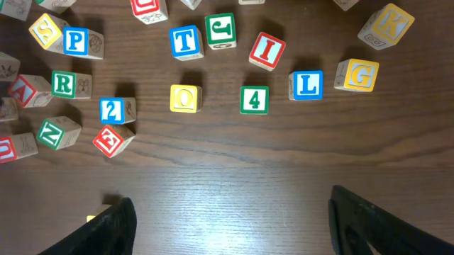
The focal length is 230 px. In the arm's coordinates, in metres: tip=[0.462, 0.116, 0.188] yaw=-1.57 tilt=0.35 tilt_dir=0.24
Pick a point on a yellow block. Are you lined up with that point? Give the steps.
Yellow block: at (185, 93)
Spot straight below the gripper: (238, 141)
Gap right in the picture ≈ -0.059 m
Gap up in the picture ≈ 0.057 m
Picture right, in the arm's axes = (cos(yaw), sin(yaw)) = (cos(-1.57), sin(-1.57)) = (0.001, -1.000)
Picture up, in the arm's axes = (-sin(yaw), cos(yaw)) = (1.000, 0.001)
Move = gap right × picture right + gap up × picture up = -0.059 × (0.001, -1.000) + 0.057 × (1.000, 0.001) = (0.057, 0.059) m
Target = tip + move = (0.462, 0.116) + (0.057, 0.059) = (0.519, 0.175) m
Length of the move = √(0.057² + 0.059²) = 0.082 m
Lined up (within 0.02 m)? 0.082 ≥ 0.02, so no
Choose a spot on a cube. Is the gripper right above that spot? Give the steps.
Cube: at (357, 71)
Spot straight below the gripper: (238, 141)
Gap right in the picture ≈ 0.122 m
Gap up in the picture ≈ 0.079 m
Picture right, in the arm's axes = (cos(yaw), sin(yaw)) = (cos(-1.57), sin(-1.57)) = (0.001, -1.000)
Picture up, in the arm's axes = (-sin(yaw), cos(yaw)) = (1.000, 0.001)
Move = gap right × picture right + gap up × picture up = 0.122 × (0.001, -1.000) + 0.079 × (1.000, 0.001) = (0.079, -0.122) m
Target = tip + move = (0.462, 0.116) + (0.079, -0.122) = (0.541, -0.006) m
Length of the move = √(0.079² + (-0.122)²) = 0.145 m
Lined up (within 0.02 m)? 0.145 ≥ 0.02, so no
